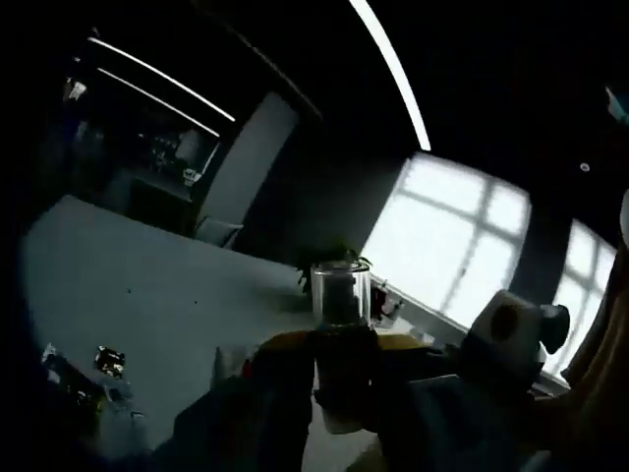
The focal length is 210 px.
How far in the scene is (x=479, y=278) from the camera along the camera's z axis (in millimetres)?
1780

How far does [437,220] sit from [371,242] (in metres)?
0.839

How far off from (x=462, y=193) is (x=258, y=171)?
104.18 inches

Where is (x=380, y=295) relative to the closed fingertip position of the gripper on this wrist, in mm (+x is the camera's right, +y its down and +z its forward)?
(335, 341, 1329)

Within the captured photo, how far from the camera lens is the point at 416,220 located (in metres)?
2.295

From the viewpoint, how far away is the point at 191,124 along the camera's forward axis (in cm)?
377.0

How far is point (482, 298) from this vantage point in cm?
171.3

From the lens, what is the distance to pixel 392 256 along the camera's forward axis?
2351 mm

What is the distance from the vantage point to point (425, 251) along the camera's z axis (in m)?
2.169

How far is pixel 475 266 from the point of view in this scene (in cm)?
183.0

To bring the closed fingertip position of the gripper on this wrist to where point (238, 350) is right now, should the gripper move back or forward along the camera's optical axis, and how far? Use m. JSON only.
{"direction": "forward", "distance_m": 0.115}

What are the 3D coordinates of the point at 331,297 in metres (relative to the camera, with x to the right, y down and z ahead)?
(-0.002, 0.026, 0.095)

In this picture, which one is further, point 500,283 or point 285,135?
point 285,135

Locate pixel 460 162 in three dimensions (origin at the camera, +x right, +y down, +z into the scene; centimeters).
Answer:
(156.2, -98.2, 211.9)

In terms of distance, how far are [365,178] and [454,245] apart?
4.724 feet

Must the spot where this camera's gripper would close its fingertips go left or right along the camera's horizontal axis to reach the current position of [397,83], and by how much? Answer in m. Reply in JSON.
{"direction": "right", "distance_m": 0.532}

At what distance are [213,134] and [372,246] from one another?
512.2 cm

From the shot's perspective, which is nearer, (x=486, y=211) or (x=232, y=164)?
(x=486, y=211)

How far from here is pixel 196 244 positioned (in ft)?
3.066

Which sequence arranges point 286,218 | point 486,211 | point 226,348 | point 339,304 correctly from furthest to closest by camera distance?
point 286,218 > point 486,211 > point 226,348 > point 339,304

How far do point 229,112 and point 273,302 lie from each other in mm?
4506

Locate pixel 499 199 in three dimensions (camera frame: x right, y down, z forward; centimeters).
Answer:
(188.1, -48.5, 179.1)

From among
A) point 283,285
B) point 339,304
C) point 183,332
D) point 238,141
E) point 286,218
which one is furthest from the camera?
point 286,218

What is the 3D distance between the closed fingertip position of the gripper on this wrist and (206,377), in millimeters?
389

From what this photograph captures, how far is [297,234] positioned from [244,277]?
206.2 centimetres

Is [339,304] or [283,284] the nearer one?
[339,304]

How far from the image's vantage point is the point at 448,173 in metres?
2.188
